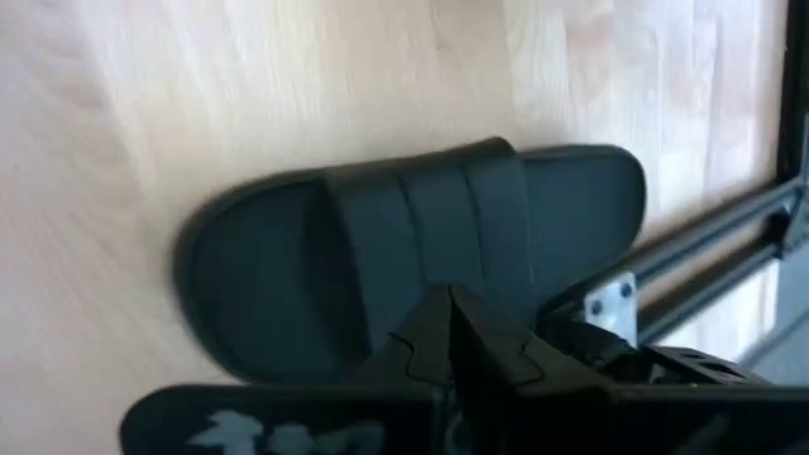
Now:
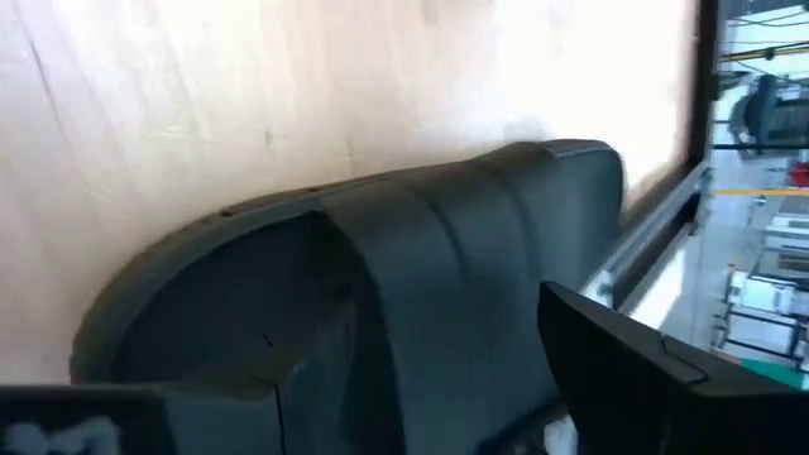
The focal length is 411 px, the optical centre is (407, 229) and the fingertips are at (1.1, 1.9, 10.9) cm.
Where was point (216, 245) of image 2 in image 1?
[255, 191]
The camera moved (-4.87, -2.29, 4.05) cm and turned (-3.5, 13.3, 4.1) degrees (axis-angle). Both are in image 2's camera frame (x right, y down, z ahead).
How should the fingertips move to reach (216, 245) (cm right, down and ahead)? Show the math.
Same point in image 1: (255, 191)
Lens distortion: small
Corrected for the turn = (255, 191) rotated by (3.5, -13.3, -4.1) degrees = (129, 175)
Disparity in x = 129 - 216 = -87 px
Pixels from centre = 129 - 407 = -278 px
Depth = (focal length × move right - pixels from centre × move ahead) / disparity = (411 × (-4.87) - (-278) × 4.05) / (-87) = (-2001.57 - (-1125.9)) / (-87) = -875.67 / (-87) = 10.1 cm
Right of the camera = (x - centre x) × depth / focal length = (216 - 407) × 10.1 / 411 = -4.7 cm
Down from the camera = (y - centre y) × depth / focal length = (245 - 229) × 10.1 / 411 = 0.4 cm
Offset = (right, down, depth) - fingertips = (-4.7, 0.4, 10.1) - (1.1, 1.9, 10.9) = (-5.8, -1.5, -0.8) cm
Between the fingers? no
